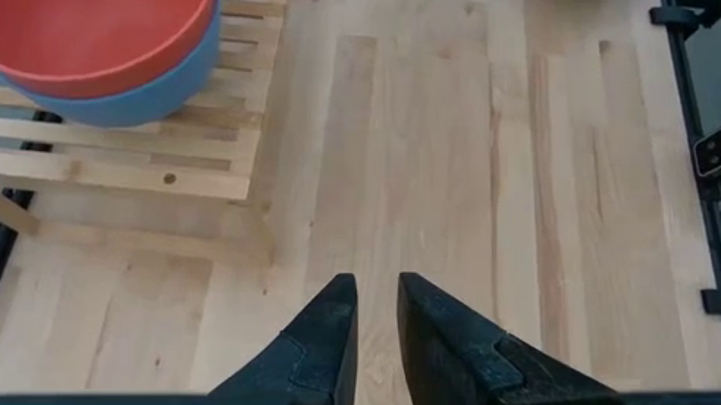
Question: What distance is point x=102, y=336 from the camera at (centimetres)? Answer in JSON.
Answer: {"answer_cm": 43.6}

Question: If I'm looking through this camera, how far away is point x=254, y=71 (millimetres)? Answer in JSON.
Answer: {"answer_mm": 364}

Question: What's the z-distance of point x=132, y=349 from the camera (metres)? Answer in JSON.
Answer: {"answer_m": 0.433}

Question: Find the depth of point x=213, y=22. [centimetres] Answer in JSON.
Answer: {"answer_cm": 29.2}

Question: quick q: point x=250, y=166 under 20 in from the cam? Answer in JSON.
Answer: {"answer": true}

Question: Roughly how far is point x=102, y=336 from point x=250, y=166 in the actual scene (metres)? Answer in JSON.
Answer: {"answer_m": 0.250}

